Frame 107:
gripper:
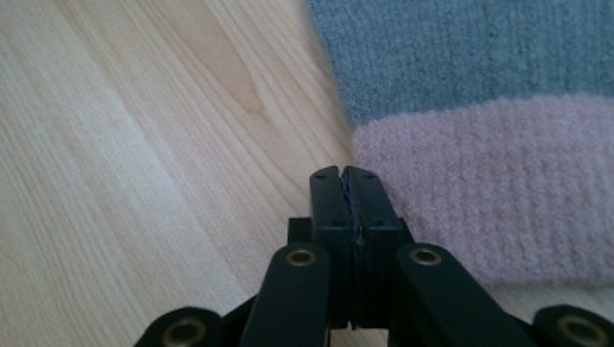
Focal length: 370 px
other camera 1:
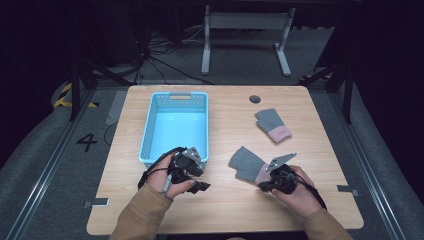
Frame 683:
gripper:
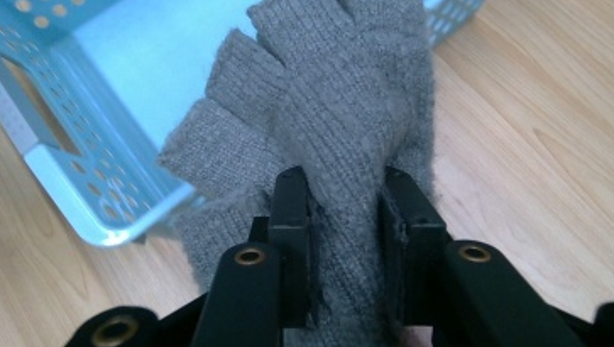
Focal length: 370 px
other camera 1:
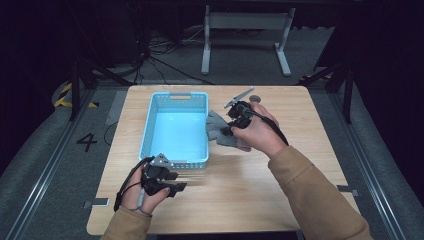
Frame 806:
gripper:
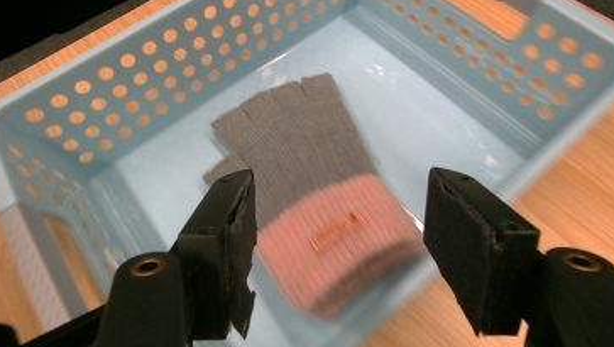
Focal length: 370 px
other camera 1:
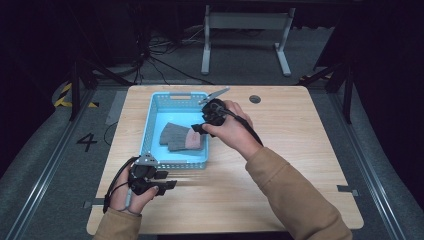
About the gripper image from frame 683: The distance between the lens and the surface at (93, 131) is 24.1cm.
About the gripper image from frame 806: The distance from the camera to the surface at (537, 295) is 6.6cm.
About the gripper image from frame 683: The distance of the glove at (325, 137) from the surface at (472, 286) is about 5.2cm.
